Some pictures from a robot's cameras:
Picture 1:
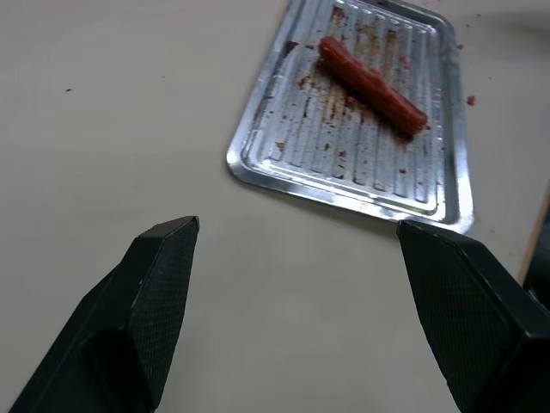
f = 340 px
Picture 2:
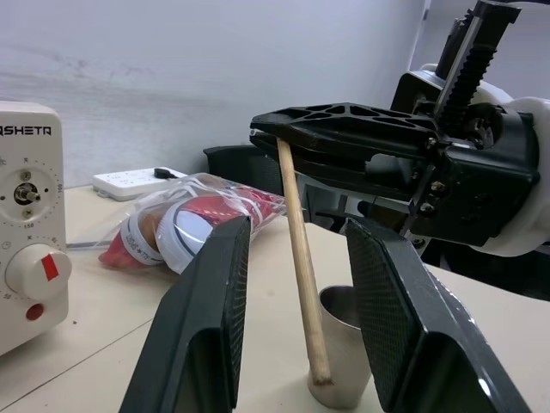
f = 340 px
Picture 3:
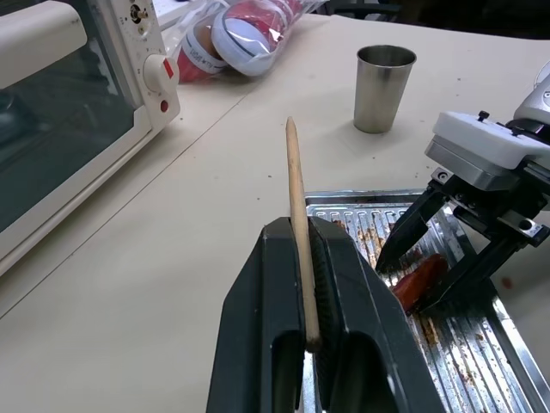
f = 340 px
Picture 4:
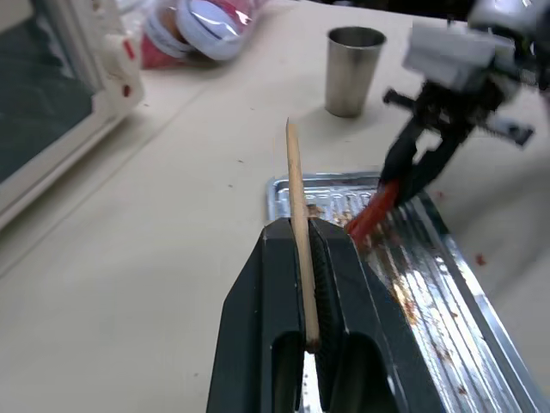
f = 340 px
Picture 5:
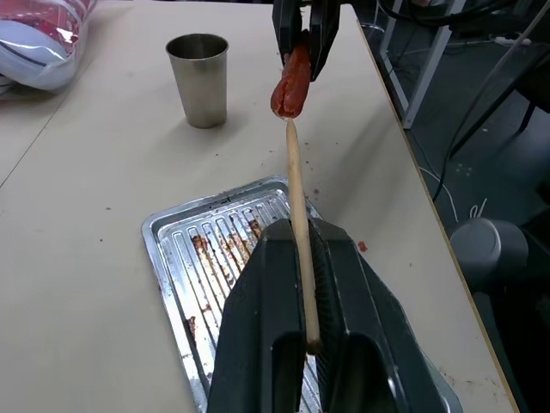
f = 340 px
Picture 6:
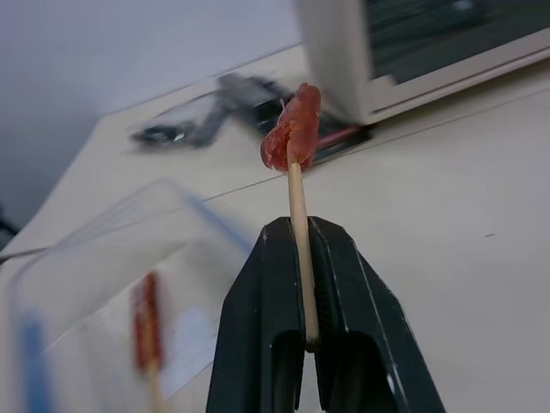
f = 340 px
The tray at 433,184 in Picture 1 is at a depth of 20.7 cm.
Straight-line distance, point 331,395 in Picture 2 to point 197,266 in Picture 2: 26.1 cm.
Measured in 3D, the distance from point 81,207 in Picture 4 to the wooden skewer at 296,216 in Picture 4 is 27.6 cm.
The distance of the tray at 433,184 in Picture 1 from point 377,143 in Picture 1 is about 4.3 cm.
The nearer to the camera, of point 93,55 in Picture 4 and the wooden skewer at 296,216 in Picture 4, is the wooden skewer at 296,216 in Picture 4.
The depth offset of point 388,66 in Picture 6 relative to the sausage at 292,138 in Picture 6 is 15.8 cm.
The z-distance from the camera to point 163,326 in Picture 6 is 24.7 cm.
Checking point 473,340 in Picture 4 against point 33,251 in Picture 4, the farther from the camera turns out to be point 33,251 in Picture 4.
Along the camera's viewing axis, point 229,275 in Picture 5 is 25.4 cm out.
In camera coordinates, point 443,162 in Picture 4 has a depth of 25.5 cm.
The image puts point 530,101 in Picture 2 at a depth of 13.6 cm.
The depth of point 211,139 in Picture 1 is 19.1 cm.
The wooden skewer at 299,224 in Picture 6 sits 8.9 cm from the camera.
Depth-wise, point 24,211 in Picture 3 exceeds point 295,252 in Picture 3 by 17.9 cm.
